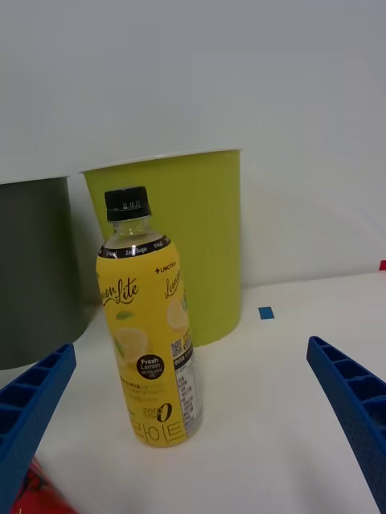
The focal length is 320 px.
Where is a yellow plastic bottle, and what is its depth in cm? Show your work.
Position in the image: (153, 345)
Edge pixels: (107, 324), (187, 311)
Size in the image = sqrt((187 - 107)**2 + (324 - 311)**2) = 81 px
Real size ~ 6.0 cm
Depth = focal length * real size / size in the image = 320 * 6.0 / 81 = 23.7 cm
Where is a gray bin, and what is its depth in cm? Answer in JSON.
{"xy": [36, 273], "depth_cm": 39.3}
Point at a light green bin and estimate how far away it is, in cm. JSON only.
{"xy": [205, 241], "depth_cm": 35.6}
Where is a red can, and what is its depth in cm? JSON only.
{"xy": [36, 490], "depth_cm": 18.0}
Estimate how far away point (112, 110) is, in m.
0.473
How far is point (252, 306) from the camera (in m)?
0.482
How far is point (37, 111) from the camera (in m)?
0.475
